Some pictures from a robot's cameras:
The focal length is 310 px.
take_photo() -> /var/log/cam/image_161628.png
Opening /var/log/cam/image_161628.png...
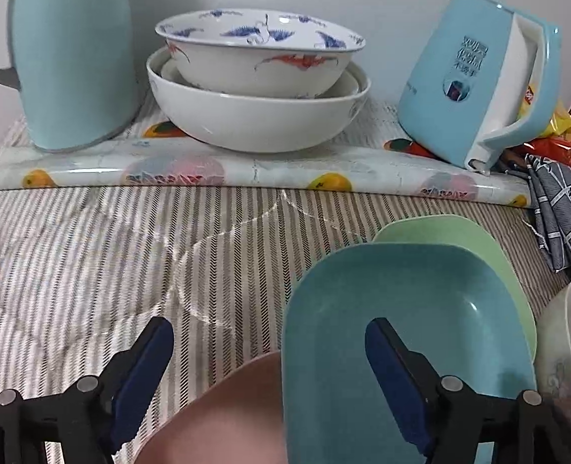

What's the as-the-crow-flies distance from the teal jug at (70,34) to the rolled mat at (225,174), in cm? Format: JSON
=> {"estimate_cm": 17.9}
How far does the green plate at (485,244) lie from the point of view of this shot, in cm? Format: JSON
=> {"estimate_cm": 21.9}
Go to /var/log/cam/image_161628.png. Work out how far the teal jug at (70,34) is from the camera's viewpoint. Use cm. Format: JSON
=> {"estimate_cm": 15.9}
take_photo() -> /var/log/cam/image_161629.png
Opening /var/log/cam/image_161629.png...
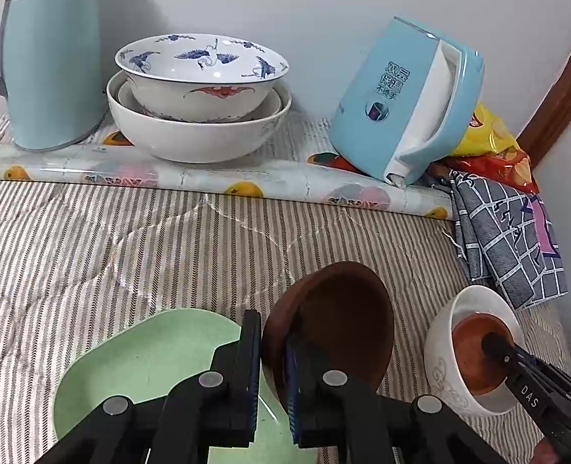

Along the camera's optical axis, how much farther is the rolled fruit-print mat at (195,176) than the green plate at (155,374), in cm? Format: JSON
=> {"estimate_cm": 10.6}
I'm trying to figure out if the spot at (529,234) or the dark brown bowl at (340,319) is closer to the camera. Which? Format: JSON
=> {"estimate": "dark brown bowl at (340,319)"}
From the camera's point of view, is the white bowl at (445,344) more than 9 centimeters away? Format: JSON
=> {"estimate": true}
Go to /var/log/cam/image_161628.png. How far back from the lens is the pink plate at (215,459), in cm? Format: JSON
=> {"estimate_cm": 12.1}
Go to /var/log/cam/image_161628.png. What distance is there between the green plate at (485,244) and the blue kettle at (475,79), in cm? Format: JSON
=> {"estimate_cm": 16.5}
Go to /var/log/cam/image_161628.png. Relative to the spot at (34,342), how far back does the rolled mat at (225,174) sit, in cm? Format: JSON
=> {"estimate_cm": 8.6}
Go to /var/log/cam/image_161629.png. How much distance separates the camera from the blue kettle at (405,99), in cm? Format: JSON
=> {"estimate_cm": 29.8}
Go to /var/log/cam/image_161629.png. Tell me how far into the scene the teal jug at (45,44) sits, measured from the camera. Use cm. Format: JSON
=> {"estimate_cm": 18.2}
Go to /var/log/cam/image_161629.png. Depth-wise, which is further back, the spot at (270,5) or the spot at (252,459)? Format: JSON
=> {"estimate": "spot at (270,5)"}
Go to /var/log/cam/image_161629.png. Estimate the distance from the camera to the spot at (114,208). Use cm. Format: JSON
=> {"estimate_cm": 25.3}
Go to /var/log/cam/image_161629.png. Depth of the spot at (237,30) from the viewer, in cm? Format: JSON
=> {"estimate_cm": 33.6}
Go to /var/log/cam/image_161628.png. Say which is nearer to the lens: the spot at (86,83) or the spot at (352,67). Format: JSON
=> {"estimate": "spot at (86,83)"}
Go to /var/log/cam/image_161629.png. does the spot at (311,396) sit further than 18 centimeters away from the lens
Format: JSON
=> {"estimate": false}
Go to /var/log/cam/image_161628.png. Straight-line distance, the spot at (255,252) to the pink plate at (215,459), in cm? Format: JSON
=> {"estimate_cm": 13.3}
